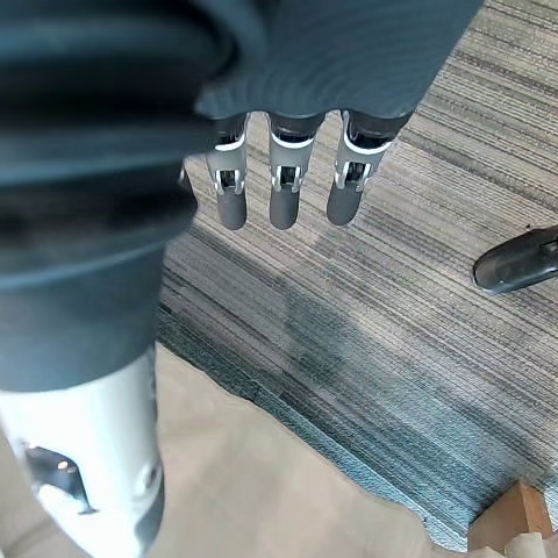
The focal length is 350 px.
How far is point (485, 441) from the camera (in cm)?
58.6
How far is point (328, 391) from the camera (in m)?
0.67
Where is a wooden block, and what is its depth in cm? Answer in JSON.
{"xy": [520, 512], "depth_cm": 52.9}
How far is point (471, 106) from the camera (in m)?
0.50
